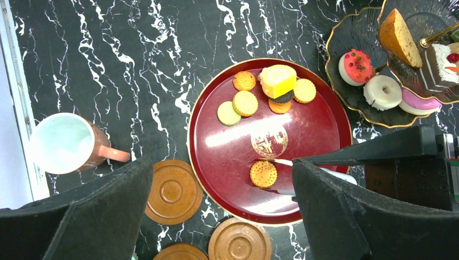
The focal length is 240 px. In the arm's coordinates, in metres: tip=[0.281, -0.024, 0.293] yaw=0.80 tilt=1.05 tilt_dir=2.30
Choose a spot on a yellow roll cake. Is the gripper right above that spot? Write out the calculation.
Yellow roll cake: pixel (279, 80)
Where the gripper would land: (205, 168)
Offset right in the picture ~ 0.123 m
Offset up in the picture ~ 0.150 m
Picture right, in the arm's axes = (cos(yaw), sin(yaw)) = (cos(0.80), sin(0.80)) = (0.697, 0.717)
Picture up, in the arm's axes = (-sin(yaw), cos(yaw)) = (-0.717, 0.697)
Move = offset right * picture right + offset up * picture up = 0.123 * (0.697, 0.717) + 0.150 * (-0.717, 0.697) = (-0.022, 0.193) m
New position = tip + move = (0.281, -0.024) + (-0.022, 0.193) = (0.259, 0.169) m
Length of the move = sqrt((-0.022)**2 + 0.193**2) = 0.194 m
Lined up (within 0.02 m)? 0.194 >= 0.02, so no
